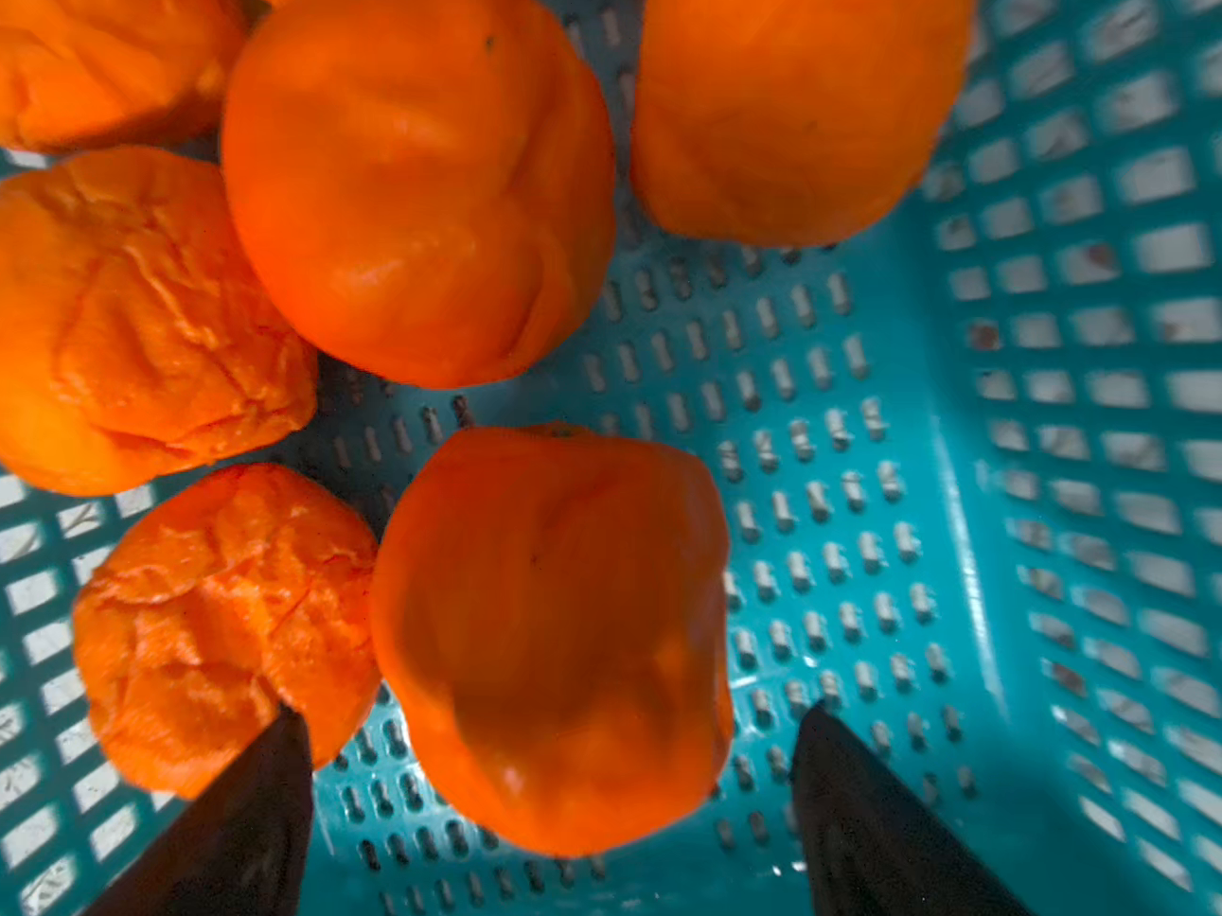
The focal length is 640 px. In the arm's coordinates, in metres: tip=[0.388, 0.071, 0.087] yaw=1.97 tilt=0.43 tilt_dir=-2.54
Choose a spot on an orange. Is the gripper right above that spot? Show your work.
Orange: at (547, 620)
Spot straight below the gripper: (566, 752)
Gap right in the picture ≈ -0.003 m
Gap up in the picture ≈ 0.020 m
Picture right, in the arm's axes = (cos(yaw), sin(yaw)) = (cos(1.97), sin(1.97)) = (-0.389, 0.921)
Picture up, in the arm's axes = (-sin(yaw), cos(yaw)) = (-0.921, -0.389)
Move = gap right × picture right + gap up × picture up = -0.003 × (-0.389, 0.921) + 0.020 × (-0.921, -0.389) = (-0.017, -0.011) m
New position = tip + move = (0.388, 0.071) + (-0.017, -0.011) = (0.371, 0.060) m
Length of the move = √((-0.017)² + (-0.011)²) = 0.02025 m
Lined up (within 0.02 m)? 0.02025 ≥ 0.02, so no
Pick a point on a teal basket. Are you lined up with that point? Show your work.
Teal basket: at (1156, 422)
Spot straight below the gripper: (566, 752)
Gap right in the picture ≈ 0.098 m
Gap up in the picture ≈ 0.045 m
Picture right, in the arm's axes = (cos(yaw), sin(yaw)) = (cos(1.97), sin(1.97)) = (-0.389, 0.921)
Picture up, in the arm's axes = (-sin(yaw), cos(yaw)) = (-0.921, -0.389)
Move = gap right × picture right + gap up × picture up = 0.098 × (-0.389, 0.921) + 0.045 × (-0.921, -0.389) = (-0.080, 0.073) m
New position = tip + move = (0.388, 0.071) + (-0.080, 0.073) = (0.308, 0.144) m
Length of the move = √((-0.080)² + 0.073²) = 0.108 m
Lined up (within 0.02 m)? 0.108 ≥ 0.02, so no
